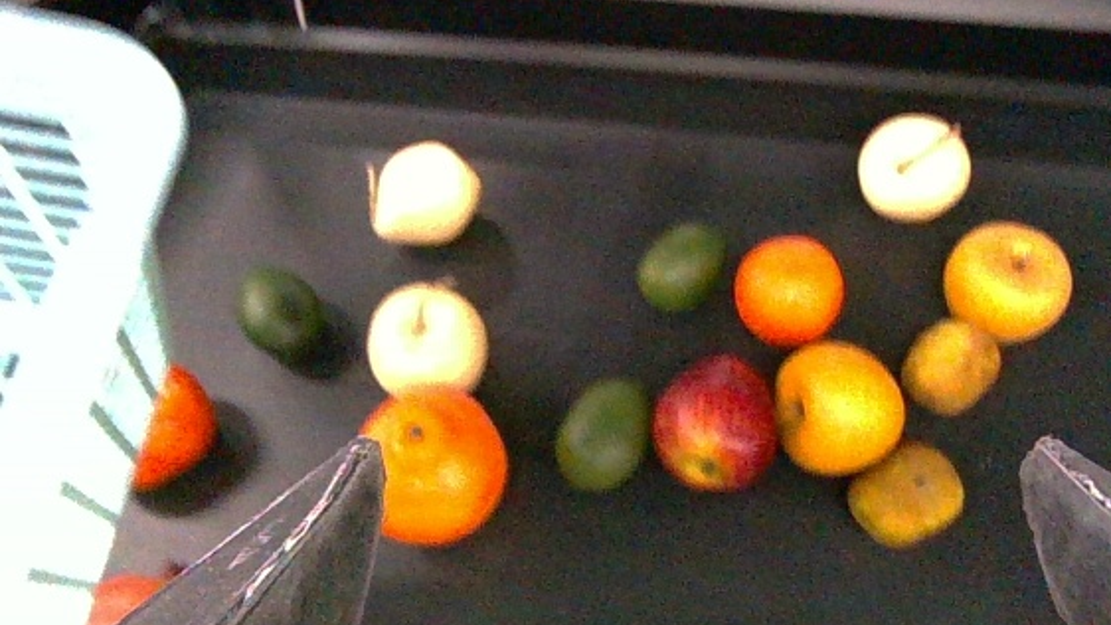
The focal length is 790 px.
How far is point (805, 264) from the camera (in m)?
0.56
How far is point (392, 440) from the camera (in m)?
0.46
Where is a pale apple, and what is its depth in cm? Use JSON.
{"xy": [427, 337], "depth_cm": 53.7}
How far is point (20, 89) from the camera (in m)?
0.26
